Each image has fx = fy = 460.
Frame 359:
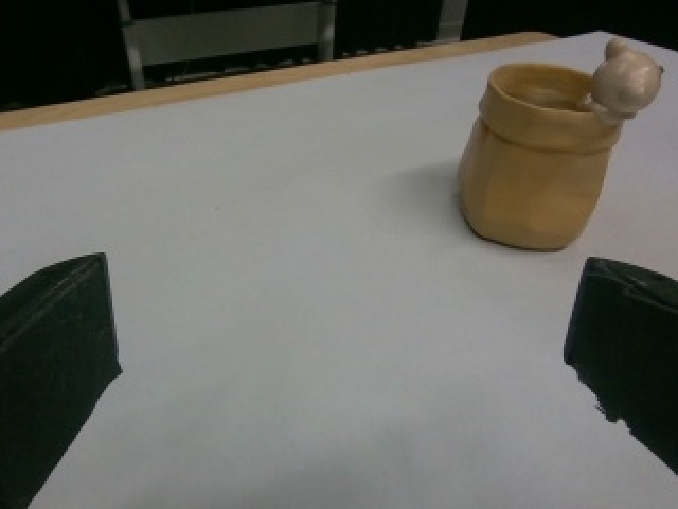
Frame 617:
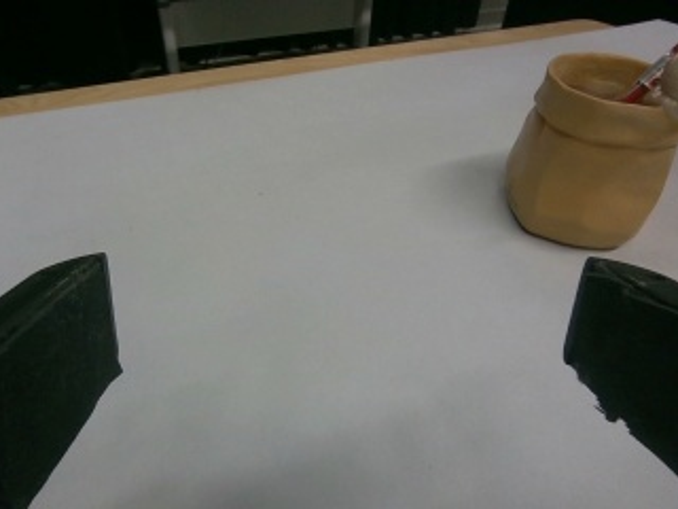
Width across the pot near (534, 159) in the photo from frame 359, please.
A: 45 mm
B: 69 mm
B
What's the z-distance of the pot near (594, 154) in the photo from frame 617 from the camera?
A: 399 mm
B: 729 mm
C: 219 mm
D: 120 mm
C
